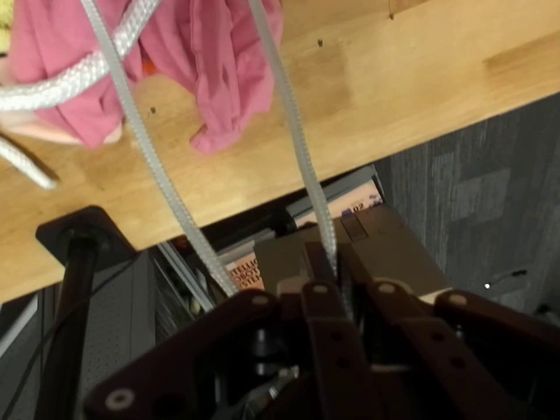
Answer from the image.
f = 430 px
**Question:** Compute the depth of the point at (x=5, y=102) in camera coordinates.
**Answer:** 22.5 centimeters

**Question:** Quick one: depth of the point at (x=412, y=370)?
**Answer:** 9.7 centimeters

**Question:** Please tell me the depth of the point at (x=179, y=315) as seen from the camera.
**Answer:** 165.7 centimeters

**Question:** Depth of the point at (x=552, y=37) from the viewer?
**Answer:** 43.7 centimeters

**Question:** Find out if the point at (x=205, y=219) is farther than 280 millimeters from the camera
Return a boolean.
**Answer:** true

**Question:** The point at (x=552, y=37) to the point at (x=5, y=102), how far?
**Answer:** 47.9 centimeters

